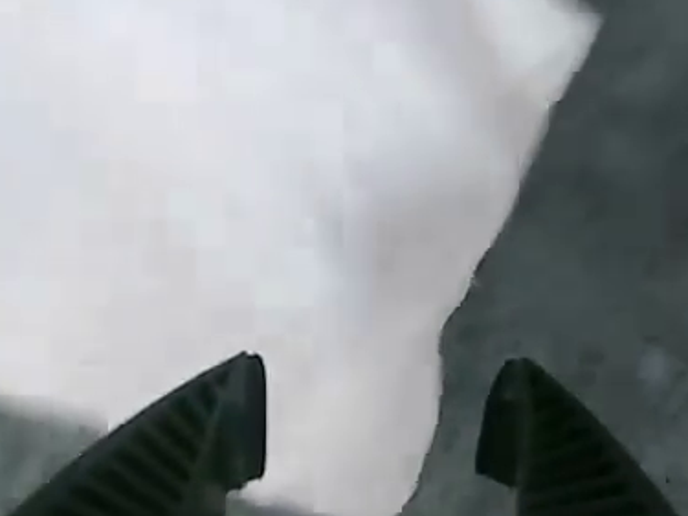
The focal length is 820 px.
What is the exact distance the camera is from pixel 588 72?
0.577ft

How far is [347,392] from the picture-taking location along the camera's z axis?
19.6 centimetres

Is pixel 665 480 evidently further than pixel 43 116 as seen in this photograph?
Yes

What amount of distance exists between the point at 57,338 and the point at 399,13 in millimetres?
104

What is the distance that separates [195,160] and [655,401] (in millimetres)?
124

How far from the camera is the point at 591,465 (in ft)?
0.341

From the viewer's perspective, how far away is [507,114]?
0.177 meters

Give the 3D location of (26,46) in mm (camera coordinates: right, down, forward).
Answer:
(-64, -42, 165)

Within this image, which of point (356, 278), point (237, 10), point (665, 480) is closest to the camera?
point (237, 10)

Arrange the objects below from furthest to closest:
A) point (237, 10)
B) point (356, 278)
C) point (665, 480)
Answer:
point (665, 480)
point (356, 278)
point (237, 10)

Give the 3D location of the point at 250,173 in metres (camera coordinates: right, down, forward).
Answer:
(-0.020, -0.018, 0.177)

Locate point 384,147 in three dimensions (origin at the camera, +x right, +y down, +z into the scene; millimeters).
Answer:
(9, -24, 178)

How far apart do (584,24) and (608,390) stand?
0.086 metres

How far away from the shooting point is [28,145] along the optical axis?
172 millimetres

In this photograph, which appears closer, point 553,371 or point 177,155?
point 177,155

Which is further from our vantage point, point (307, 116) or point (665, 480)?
point (665, 480)

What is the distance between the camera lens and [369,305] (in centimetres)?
18.9

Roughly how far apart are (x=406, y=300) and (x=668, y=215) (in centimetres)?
6.2

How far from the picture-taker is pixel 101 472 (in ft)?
0.331

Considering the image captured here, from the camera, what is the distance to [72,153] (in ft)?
0.567

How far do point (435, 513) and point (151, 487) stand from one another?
4.88 inches

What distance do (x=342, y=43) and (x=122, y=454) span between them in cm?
9.9

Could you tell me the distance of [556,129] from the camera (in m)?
0.179
